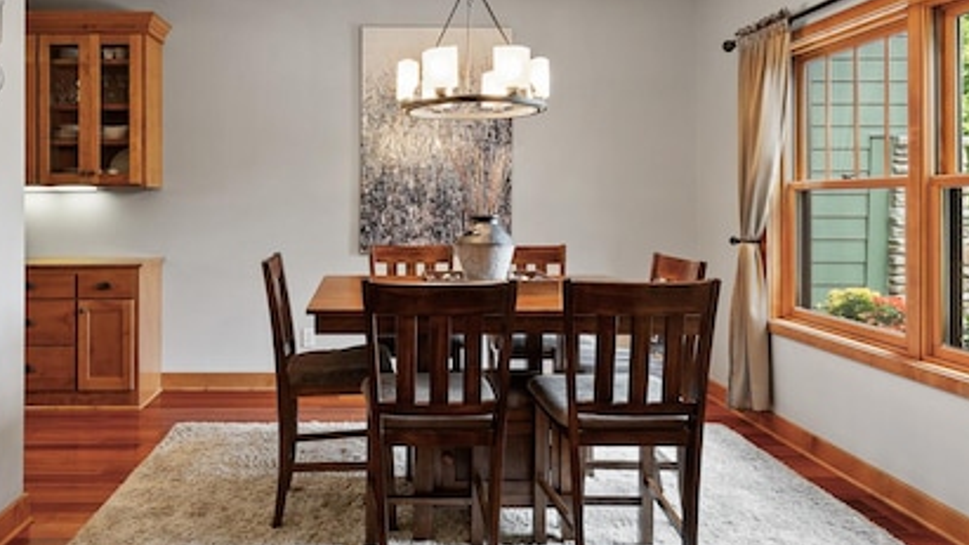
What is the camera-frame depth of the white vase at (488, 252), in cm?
324.6
